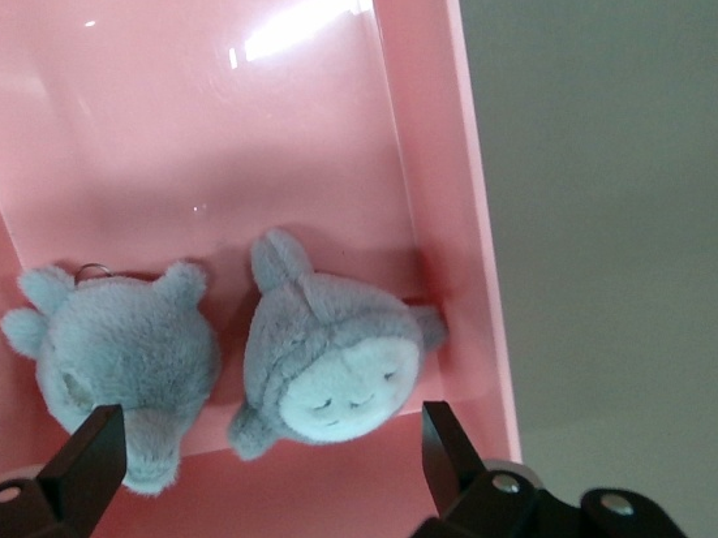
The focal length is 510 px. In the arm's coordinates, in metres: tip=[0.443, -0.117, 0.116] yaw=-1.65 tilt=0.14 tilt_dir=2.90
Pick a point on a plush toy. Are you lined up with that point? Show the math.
Plush toy: pixel (336, 349)
Going straight down, the gripper lands at: (283, 326)
Error right in the picture ~ 0.024 m
Error up in the picture ~ -0.008 m
Picture right, in the arm's axes = (cos(yaw), sin(yaw)) = (cos(-1.65), sin(-1.65)) = (-0.079, -0.997)
Picture up, in the arm's axes = (-sin(yaw), cos(yaw)) = (0.997, -0.079)
Move = error right * picture right + error up * picture up = 0.024 * (-0.079, -0.997) + (-0.008) * (0.997, -0.079) = (-0.010, -0.023) m
Goal = tip + move = (0.443, -0.117) + (-0.010, -0.023) = (0.433, -0.140) m
Length of the move = sqrt((-0.010)**2 + (-0.023)**2) = 0.025 m
Lined up (within 0.02 m)? 0.025 >= 0.02, so no
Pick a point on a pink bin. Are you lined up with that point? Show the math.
Pink bin: pixel (130, 93)
Going straight down, the gripper lands at: (283, 326)
Error right in the picture ~ -0.078 m
Error up in the picture ~ 0.102 m
Picture right, in the arm's axes = (cos(yaw), sin(yaw)) = (cos(-1.65), sin(-1.65)) = (-0.079, -0.997)
Picture up, in the arm's axes = (-sin(yaw), cos(yaw)) = (0.997, -0.079)
Move = error right * picture right + error up * picture up = -0.078 * (-0.079, -0.997) + 0.102 * (0.997, -0.079) = (0.108, 0.070) m
Goal = tip + move = (0.443, -0.117) + (0.108, 0.070) = (0.551, -0.047) m
Length of the move = sqrt(0.108**2 + 0.070**2) = 0.129 m
Lined up (within 0.02 m)? 0.129 >= 0.02, so no
